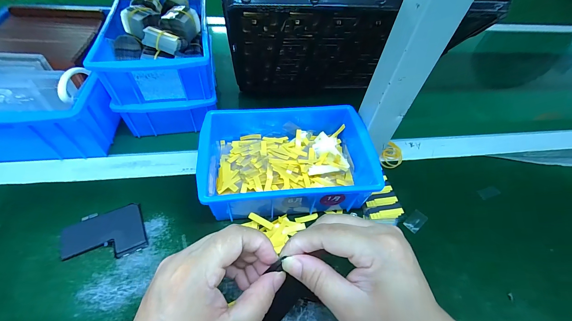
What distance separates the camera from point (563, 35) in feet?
3.414

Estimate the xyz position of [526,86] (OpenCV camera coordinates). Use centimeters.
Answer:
(113.1, -34.7, 116.6)

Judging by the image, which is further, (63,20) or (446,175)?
(63,20)

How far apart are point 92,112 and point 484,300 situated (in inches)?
19.86

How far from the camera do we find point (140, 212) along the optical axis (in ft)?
0.962

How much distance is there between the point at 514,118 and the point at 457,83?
0.347 m

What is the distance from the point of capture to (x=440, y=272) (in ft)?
0.909

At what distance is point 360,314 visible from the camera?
0.463 feet

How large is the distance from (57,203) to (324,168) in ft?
1.039

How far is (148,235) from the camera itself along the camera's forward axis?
279mm

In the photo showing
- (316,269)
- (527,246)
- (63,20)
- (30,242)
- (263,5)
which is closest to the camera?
(316,269)

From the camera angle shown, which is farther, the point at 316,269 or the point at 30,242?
the point at 30,242

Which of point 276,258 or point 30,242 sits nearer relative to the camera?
point 276,258

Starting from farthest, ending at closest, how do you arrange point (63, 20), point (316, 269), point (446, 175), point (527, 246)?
point (63, 20) > point (446, 175) > point (527, 246) > point (316, 269)

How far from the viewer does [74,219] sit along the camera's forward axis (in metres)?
0.277

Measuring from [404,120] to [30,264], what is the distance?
1.969m

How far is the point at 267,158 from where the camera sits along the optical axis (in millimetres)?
321

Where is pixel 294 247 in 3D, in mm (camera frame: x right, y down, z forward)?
(6, 61, 174)

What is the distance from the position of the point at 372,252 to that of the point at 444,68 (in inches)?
65.91

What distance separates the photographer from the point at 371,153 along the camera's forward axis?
0.950 feet

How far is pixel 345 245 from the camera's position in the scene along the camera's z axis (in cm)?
15.7

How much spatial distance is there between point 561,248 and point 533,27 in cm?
132.1

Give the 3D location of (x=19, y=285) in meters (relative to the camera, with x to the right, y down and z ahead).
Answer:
(-0.254, 0.119, 0.237)
